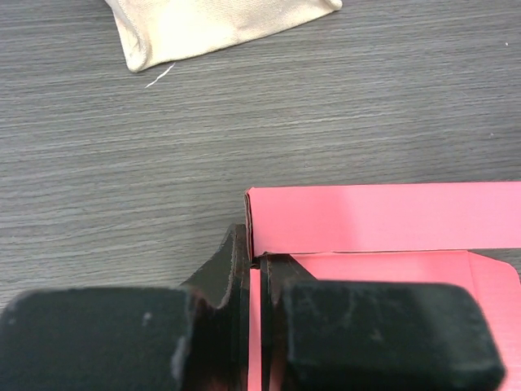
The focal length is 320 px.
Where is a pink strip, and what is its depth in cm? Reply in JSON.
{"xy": [431, 216], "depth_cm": 10.1}
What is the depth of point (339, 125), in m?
0.201
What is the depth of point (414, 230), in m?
0.100
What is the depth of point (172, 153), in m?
0.197
